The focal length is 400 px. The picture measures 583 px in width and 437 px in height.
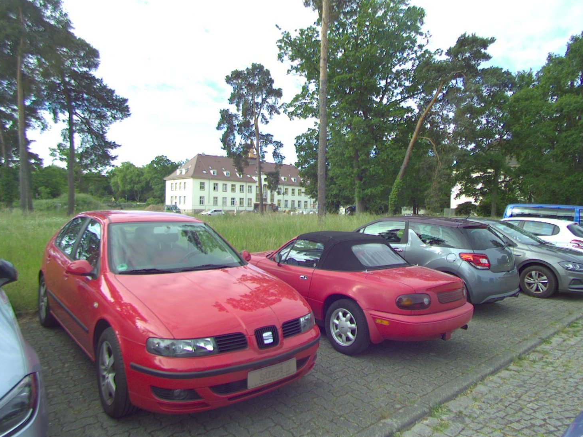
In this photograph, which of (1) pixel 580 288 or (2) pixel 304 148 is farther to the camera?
(2) pixel 304 148

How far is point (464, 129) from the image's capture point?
1687 inches

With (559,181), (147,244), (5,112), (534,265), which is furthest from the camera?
(559,181)

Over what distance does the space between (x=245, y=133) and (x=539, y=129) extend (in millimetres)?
36745

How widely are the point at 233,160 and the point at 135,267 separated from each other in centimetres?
5251

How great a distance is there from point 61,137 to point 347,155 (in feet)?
101

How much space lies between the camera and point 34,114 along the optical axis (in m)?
41.5

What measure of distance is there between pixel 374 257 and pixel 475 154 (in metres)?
50.0

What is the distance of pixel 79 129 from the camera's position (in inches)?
1707

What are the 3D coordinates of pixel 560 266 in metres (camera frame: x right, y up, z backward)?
(5.03, -0.86, -7.58)

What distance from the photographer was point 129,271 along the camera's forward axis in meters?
5.13

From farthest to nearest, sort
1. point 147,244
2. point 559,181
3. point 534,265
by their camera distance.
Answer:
point 559,181
point 534,265
point 147,244

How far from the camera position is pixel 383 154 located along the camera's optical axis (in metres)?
43.5

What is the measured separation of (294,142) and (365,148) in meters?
33.7

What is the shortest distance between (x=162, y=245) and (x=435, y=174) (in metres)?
41.4

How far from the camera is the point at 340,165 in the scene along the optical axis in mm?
48023

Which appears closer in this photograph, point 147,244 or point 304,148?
point 147,244

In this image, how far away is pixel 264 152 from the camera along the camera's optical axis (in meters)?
58.0

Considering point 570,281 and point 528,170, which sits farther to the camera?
point 528,170

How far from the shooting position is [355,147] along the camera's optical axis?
46.7 meters

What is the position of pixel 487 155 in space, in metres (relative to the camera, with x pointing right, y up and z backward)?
(23.34, 7.22, -47.82)

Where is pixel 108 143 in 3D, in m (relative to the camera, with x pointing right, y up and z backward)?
(-20.61, 8.17, -43.84)

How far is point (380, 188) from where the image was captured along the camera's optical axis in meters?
45.5
